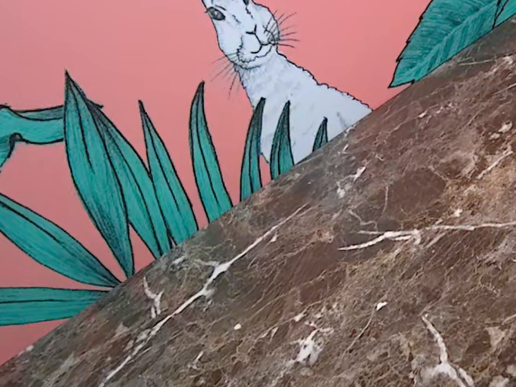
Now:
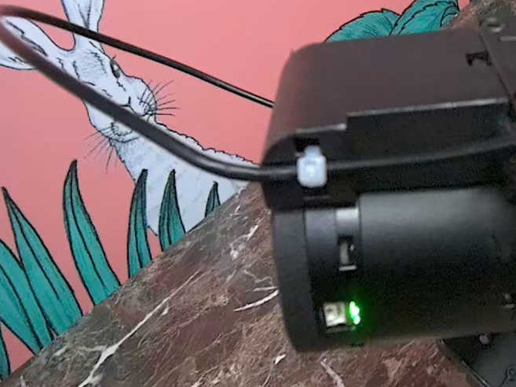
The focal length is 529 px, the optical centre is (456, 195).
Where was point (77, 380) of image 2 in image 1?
[192, 290]
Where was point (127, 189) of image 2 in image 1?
[246, 115]
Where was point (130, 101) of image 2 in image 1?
[256, 29]
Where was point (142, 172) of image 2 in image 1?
[260, 100]
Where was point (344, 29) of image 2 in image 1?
out of view
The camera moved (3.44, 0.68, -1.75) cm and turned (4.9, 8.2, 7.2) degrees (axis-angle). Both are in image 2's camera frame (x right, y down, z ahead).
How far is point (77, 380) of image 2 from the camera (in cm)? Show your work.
In image 1: (192, 290)
Lens distortion: small, but non-square pixels can throw off triangulation
Depth by eye: about 48.2 cm
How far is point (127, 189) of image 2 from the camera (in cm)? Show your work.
In image 1: (246, 115)
Lens distortion: small, but non-square pixels can throw off triangulation
Depth by eye: about 58.0 cm
